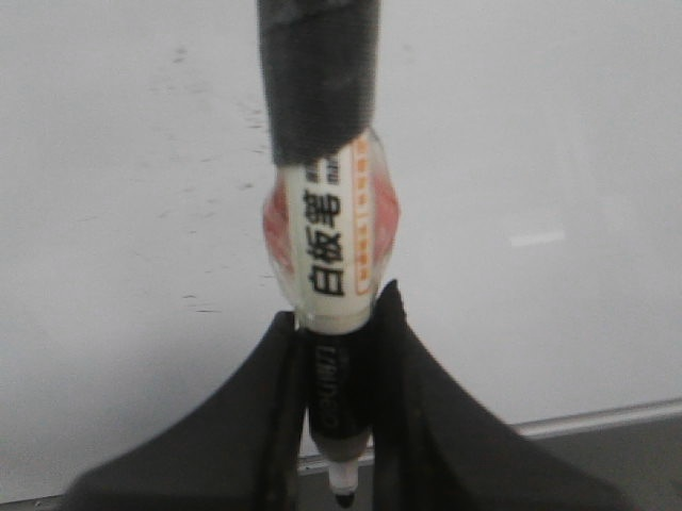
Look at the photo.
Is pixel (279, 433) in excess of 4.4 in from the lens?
nope

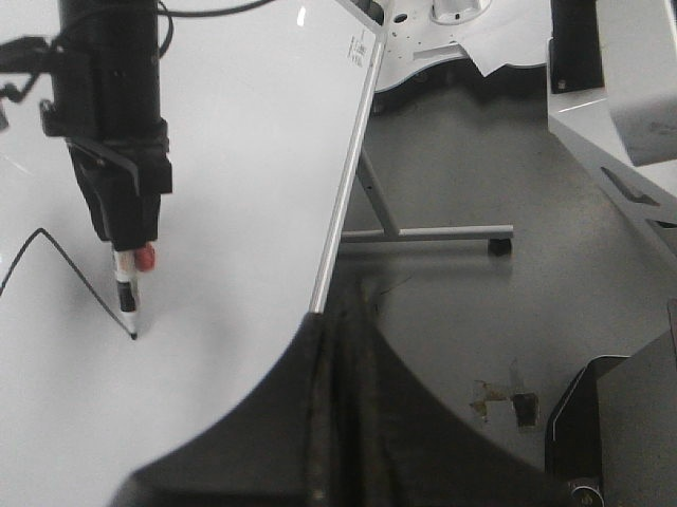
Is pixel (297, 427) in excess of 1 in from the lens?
yep

